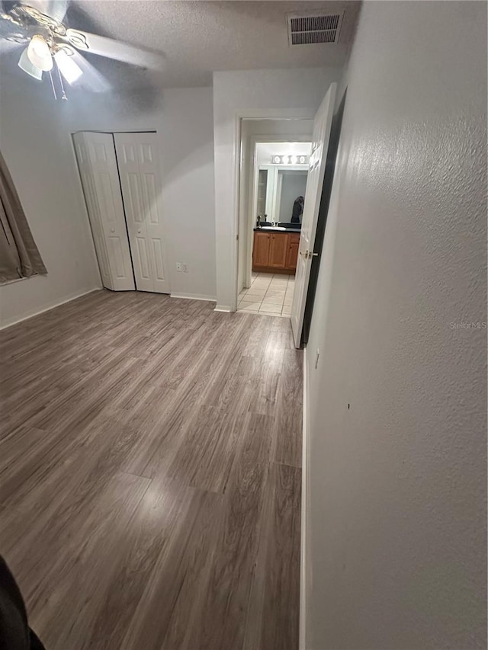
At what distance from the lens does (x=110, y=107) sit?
3.01m

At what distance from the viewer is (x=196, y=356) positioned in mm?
2367

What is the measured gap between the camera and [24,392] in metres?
1.86

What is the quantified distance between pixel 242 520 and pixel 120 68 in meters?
3.58

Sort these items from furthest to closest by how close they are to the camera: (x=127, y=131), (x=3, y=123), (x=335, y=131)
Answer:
(x=127, y=131) > (x=3, y=123) > (x=335, y=131)

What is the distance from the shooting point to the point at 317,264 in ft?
8.11

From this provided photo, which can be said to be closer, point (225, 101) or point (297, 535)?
point (297, 535)

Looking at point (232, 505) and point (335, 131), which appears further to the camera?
point (335, 131)

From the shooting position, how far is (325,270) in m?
1.66

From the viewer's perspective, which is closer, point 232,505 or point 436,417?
point 436,417

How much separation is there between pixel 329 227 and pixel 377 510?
165cm

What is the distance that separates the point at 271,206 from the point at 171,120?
2.74 metres

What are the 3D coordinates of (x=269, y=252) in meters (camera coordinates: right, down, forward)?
(0.49, -1.39, 4.86)

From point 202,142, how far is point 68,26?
1379 mm

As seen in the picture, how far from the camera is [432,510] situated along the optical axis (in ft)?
0.93

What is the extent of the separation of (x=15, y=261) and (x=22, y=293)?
37 cm

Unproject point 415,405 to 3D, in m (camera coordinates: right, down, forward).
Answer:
(0.24, 0.11, 0.35)

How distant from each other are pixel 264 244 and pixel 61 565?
4.71 metres

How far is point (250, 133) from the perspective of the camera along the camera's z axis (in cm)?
312

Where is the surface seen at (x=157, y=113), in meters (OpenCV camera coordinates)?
(-1.00, -2.43, 2.93)

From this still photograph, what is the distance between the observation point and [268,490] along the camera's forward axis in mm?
1290

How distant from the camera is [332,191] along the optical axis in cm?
177

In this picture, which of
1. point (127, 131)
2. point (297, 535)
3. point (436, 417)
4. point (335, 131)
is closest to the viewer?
point (436, 417)
